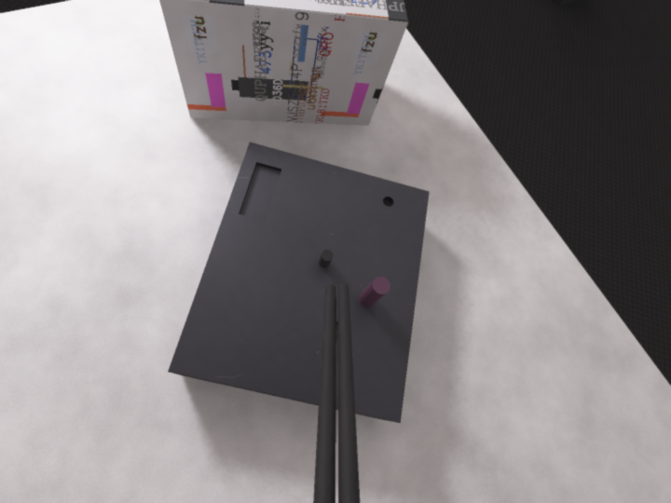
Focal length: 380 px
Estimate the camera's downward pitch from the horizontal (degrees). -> 67
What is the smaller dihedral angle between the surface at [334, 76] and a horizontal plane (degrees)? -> 90
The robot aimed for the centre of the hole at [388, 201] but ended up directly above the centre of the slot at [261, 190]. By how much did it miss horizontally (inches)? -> 4
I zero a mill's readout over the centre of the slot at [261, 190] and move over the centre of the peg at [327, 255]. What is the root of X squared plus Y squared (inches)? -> 3
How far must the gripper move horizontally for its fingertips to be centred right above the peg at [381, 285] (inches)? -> 2
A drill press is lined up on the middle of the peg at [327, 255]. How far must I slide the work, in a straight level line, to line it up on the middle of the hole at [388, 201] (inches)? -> 3
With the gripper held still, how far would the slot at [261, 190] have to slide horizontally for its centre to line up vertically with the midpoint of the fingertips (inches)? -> 4
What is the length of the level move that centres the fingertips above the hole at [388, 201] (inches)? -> 4
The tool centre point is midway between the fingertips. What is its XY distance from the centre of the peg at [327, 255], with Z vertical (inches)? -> 2
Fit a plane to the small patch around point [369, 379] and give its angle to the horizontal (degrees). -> 0
